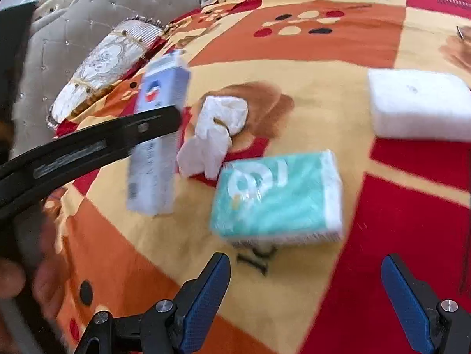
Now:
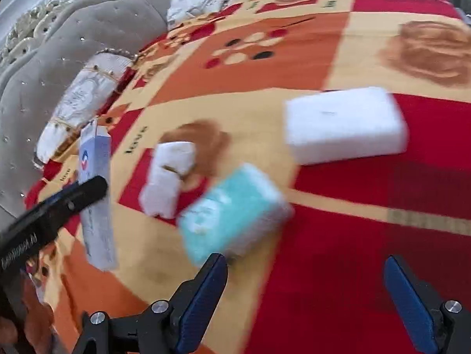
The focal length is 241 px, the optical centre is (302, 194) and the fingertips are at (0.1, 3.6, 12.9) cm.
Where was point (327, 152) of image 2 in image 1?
[410, 127]
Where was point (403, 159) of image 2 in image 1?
out of view
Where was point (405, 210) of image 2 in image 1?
out of view
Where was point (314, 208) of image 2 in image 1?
[395, 183]
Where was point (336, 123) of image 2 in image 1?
[421, 99]
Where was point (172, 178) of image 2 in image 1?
[222, 134]
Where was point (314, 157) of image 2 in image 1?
[397, 129]
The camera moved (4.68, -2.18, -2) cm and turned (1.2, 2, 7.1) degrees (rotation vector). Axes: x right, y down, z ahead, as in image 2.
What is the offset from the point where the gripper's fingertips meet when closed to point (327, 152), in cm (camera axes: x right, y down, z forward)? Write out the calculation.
In image 1: (410, 127)
Lens distortion: too large to triangulate
Depth by eye ≈ 17.7 cm
Right of the camera = (x - centre x) * depth / focal length = (327 - 302) * 17.7 / 241 = 1.8 cm
Down from the camera = (y - centre y) * depth / focal length = (152 - 194) * 17.7 / 241 = -3.1 cm
From the fingertips = (right, down, depth) - fingertips = (1.8, -3.1, 17.7) - (0.1, 3.6, 12.9) = (1.7, -6.7, 4.8) cm
If I closed now, would that point be between the fingertips? no
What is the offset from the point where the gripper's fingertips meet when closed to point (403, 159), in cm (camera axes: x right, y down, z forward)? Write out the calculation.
In image 1: out of view, so can't triangulate
Depth by eye ≈ 17.7 cm
Right of the camera ≈ 8.0 cm
Down from the camera ≈ -2.8 cm
From the fingertips = (right, down, depth) - fingertips = (8.0, -2.8, 17.7) - (0.1, 3.6, 12.9) = (7.9, -6.4, 4.8) cm
If I closed now, would that point be between the fingertips? no
